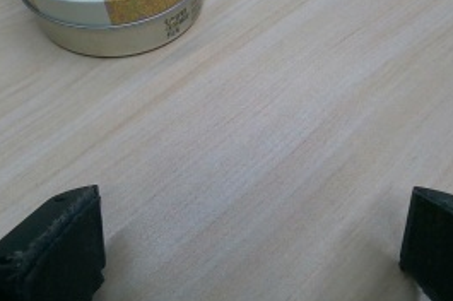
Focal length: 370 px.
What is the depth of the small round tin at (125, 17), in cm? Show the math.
Actual span: about 5.6 cm
Endpoints: (38, 17), (197, 17)
Span in the image = 197 - 38 = 159 px
Distance from the camera = focal length * actual span / span in the image = 370 * 5.6 / 159 = 13.0 cm
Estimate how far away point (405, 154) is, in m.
0.120
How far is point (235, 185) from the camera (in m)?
0.114
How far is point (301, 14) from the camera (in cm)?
15.1
